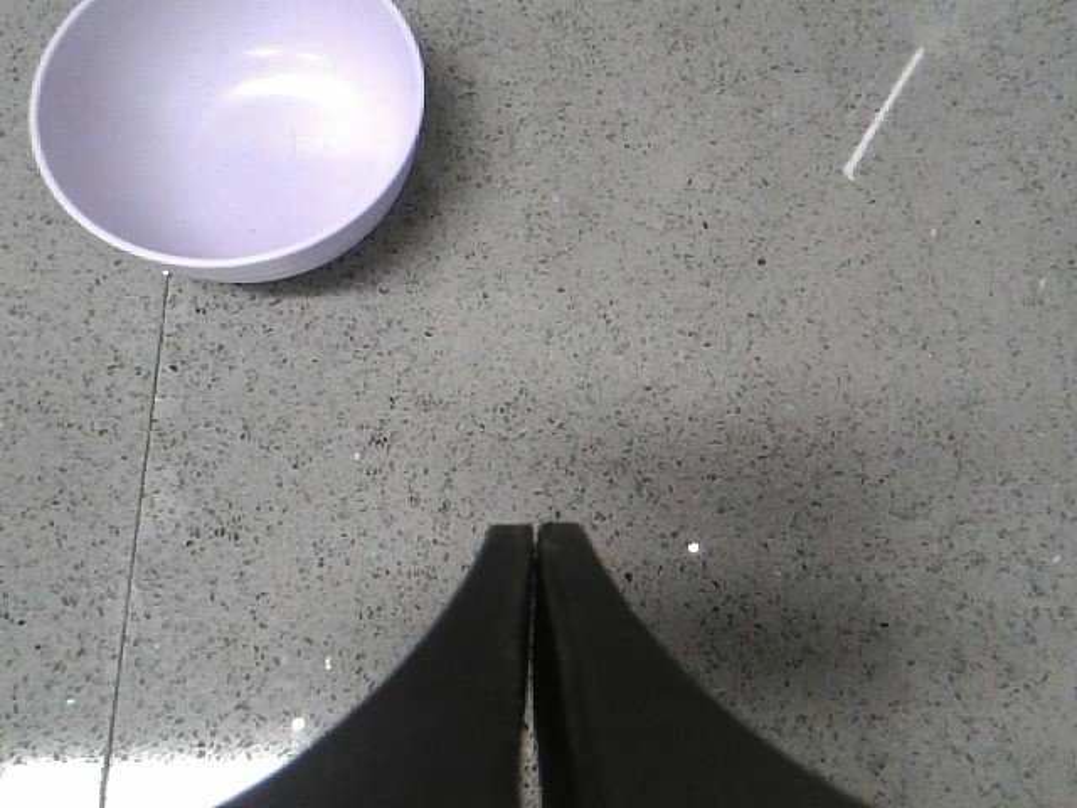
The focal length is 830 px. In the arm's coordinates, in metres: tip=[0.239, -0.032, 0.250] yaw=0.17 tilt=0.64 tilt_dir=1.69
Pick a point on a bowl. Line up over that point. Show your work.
Bowl: pixel (229, 138)
Going straight down, the gripper lands at: (504, 600)
Offset right in the image: about -0.116 m
Offset up in the image: about 0.178 m
Image right, in the arm's axes = (cos(yaw), sin(yaw)) = (cos(0.17), sin(0.17)) = (0.986, 0.169)
Image up, in the arm's axes = (-sin(yaw), cos(yaw)) = (-0.169, 0.986)
Move = offset right * image right + offset up * image up = -0.116 * (0.986, 0.169) + 0.178 * (-0.169, 0.986) = (-0.144, 0.156) m
New position = tip + move = (0.239, -0.032) + (-0.144, 0.156) = (0.095, 0.124) m
Distance to move = sqrt((-0.144)^2 + 0.156^2) = 0.212 m
Lined up already (within 0.02 m)? 0.212 >= 0.02, so no
